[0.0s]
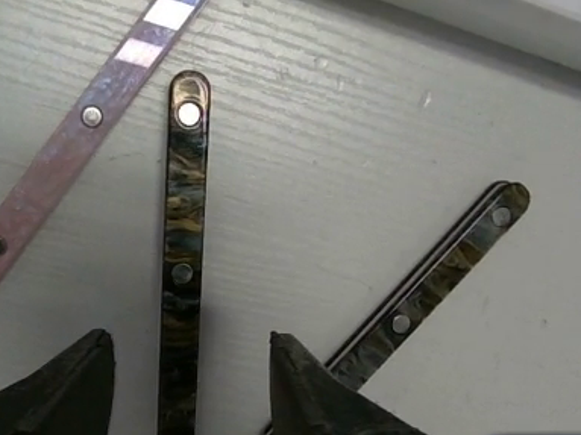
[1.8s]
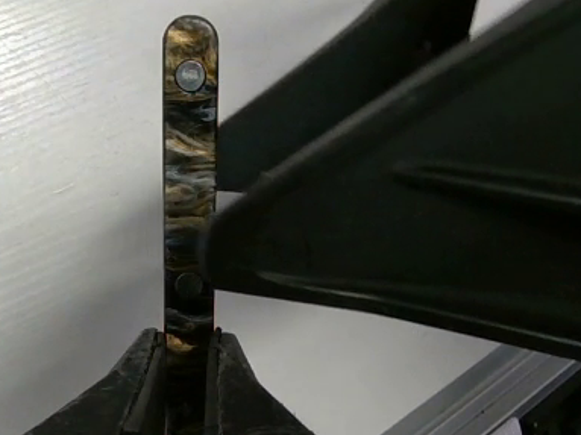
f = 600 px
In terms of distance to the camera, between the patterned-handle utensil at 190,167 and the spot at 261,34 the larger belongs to the spot at 261,34.
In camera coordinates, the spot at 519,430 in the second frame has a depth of forty-two centimetres.
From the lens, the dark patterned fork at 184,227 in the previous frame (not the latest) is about seventeen centimetres away.
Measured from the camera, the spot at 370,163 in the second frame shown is ten centimetres away.
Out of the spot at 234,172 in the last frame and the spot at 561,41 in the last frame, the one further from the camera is the spot at 234,172 in the last frame.
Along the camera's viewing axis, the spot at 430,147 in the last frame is ten centimetres out.
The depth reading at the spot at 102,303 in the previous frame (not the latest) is eighteen centimetres.
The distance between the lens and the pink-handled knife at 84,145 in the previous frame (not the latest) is seventeen centimetres.
